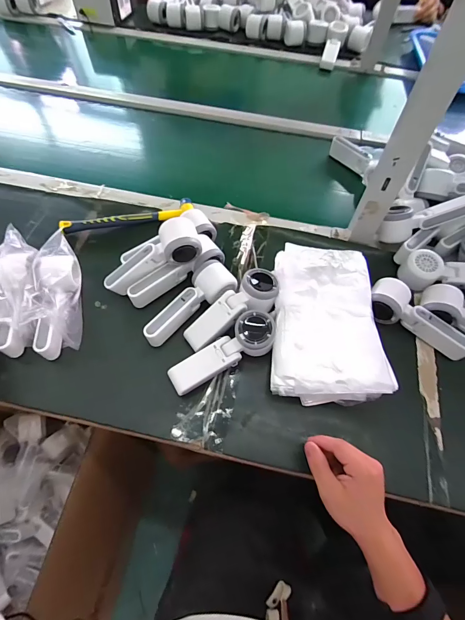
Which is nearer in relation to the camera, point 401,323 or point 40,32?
point 401,323

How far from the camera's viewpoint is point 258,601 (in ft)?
1.572

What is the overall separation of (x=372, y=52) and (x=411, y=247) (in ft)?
2.337

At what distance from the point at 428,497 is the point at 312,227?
469 mm

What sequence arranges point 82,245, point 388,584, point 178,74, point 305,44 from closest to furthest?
point 388,584
point 82,245
point 305,44
point 178,74

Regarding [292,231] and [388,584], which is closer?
[388,584]

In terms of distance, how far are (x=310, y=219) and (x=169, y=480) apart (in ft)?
2.979

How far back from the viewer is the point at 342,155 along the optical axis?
742mm

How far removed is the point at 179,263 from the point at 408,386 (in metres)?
0.398

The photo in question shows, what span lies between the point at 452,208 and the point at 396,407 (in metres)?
0.355

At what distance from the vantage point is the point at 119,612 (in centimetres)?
90.4

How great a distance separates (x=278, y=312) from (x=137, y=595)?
97.5cm

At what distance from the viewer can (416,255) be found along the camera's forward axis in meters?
0.553

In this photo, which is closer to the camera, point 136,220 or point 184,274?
point 184,274

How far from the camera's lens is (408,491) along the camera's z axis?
449mm

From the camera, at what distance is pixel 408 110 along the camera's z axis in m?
0.432

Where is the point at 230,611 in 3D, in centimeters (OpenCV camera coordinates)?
(-0.3, 42.8, 47.1)

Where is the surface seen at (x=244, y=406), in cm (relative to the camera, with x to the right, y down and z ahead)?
(1.7, 13.7, 47.3)

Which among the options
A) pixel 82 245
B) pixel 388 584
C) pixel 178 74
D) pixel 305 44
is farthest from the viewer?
pixel 178 74

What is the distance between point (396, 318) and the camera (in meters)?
0.518

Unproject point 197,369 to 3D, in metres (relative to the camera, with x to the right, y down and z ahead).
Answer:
(-0.050, 0.085, 0.472)

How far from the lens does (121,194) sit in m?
0.674

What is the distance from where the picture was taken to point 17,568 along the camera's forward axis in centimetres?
67.5
